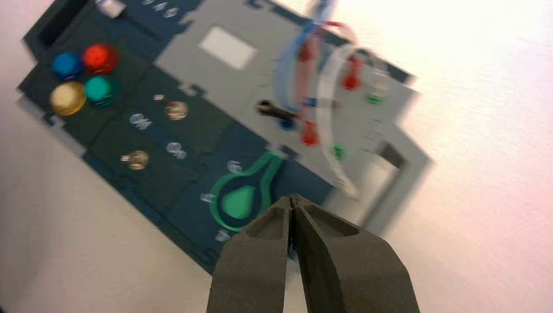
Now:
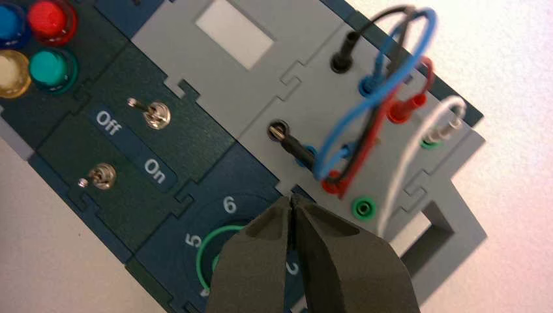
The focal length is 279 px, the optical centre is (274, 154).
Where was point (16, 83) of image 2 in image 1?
[73, 103]
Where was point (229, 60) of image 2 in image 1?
[225, 66]
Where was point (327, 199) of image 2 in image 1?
[307, 151]
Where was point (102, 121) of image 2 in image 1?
[137, 121]
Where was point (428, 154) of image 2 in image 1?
[376, 108]
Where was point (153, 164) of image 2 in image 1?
[176, 146]
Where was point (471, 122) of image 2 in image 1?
[404, 81]
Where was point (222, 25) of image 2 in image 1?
[217, 44]
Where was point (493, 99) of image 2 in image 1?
[439, 78]
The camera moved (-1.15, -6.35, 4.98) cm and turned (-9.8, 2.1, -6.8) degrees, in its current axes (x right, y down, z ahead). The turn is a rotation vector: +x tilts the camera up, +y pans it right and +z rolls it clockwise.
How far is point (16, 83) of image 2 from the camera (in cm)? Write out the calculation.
Match in image 1: (73, 103)
Lens distortion: small
With the camera's turn undone = (73, 103) rotated by (9.8, -2.1, 6.8) degrees = (56, 23)
Disparity in y = 23 - 83 = -60 px
Pixels from centre = 23 - 154 = -131 px
Depth = (focal length * move down - pixels from centre * move ahead) / disparity = (279 * (-6.35) - (-131) * 4.98) / (-60) = (-1771.65 - (-652.38)) / (-60) = -1119.27 / (-60) = 18.7 cm
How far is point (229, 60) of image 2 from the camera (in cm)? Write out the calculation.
Match in image 1: (225, 66)
Lens distortion: small
With the camera's turn undone = (225, 66) rotated by (9.8, -2.1, 6.8) degrees = (225, 3)
Disparity in y = 3 - 60 = -57 px
Pixels from centre = 3 - 154 = -151 px
Depth = (focal length * move down - pixels from centre * move ahead) / disparity = (279 * (-6.35) - (-151) * 4.98) / (-57) = (-1771.65 - (-751.98)) / (-57) = -1019.67 / (-57) = 17.9 cm
